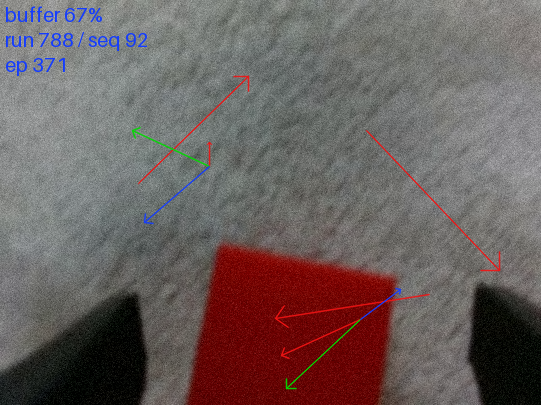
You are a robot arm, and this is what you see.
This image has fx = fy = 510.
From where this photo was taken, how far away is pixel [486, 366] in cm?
The image puts pixel [486, 366] at a depth of 10.5 centimeters.

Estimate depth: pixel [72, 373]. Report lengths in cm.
The distance between the camera and pixel [72, 373] comes out to 7.2 centimeters.

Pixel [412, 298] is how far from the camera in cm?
The depth at pixel [412, 298] is 15.0 centimeters.

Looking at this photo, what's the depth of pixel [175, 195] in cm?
The image puts pixel [175, 195] at a depth of 15.6 centimeters.

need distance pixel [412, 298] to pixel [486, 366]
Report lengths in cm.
The 3D distance between pixel [412, 298] and pixel [486, 366] comes to 4.5 centimeters.

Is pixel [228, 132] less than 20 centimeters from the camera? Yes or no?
Yes.

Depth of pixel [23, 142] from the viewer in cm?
The depth at pixel [23, 142] is 16.0 centimeters.

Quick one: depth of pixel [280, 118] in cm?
Along the camera's viewing axis, pixel [280, 118] is 15.8 centimeters out.

